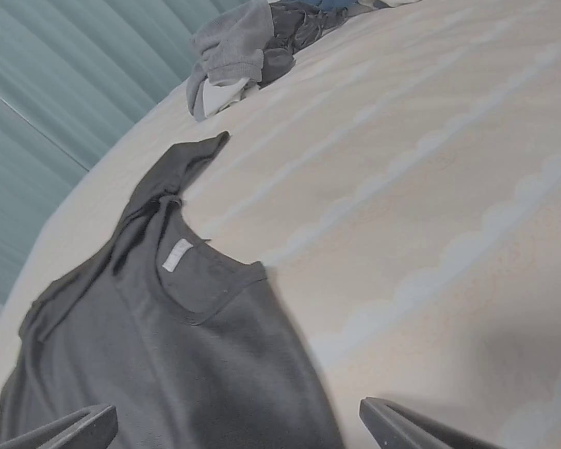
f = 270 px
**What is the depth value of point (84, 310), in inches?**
10.2

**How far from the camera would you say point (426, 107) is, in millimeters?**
204

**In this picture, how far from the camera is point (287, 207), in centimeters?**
20.7

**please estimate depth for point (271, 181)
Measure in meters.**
0.238

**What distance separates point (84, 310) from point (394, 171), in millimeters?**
352

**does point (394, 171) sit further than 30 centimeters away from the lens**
no

